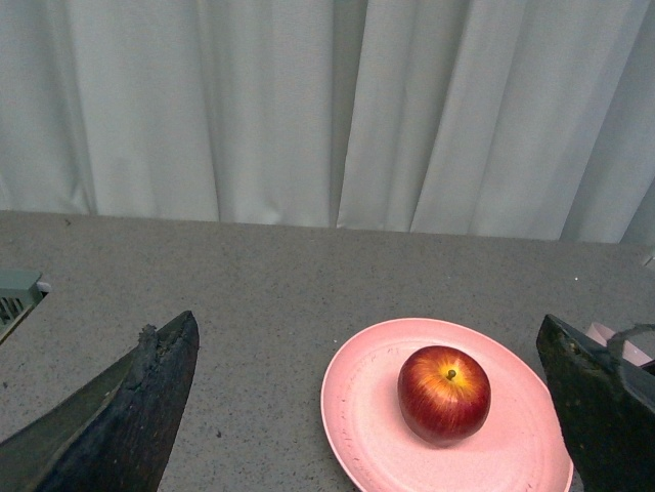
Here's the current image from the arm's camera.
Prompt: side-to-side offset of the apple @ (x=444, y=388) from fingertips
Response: right by 3.5in

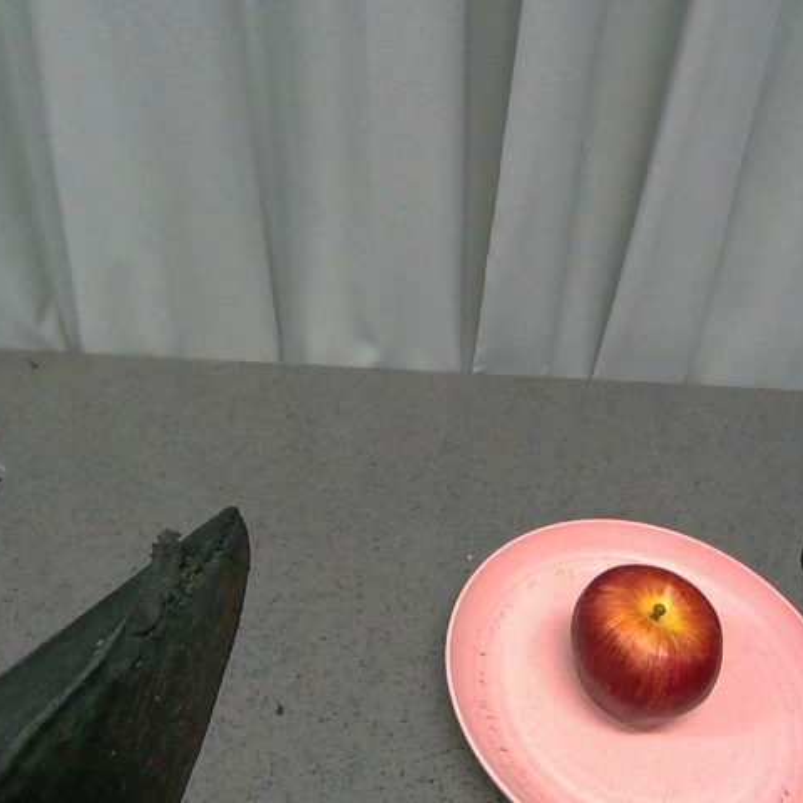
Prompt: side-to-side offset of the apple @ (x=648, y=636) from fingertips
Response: right by 3.4in

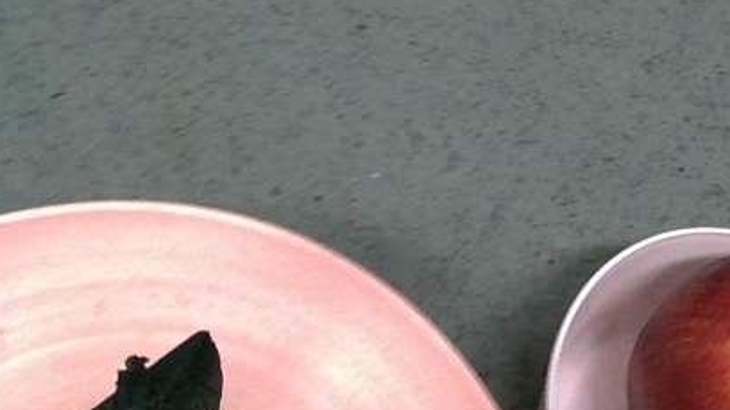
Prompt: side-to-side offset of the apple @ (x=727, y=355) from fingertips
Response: right by 2.3in

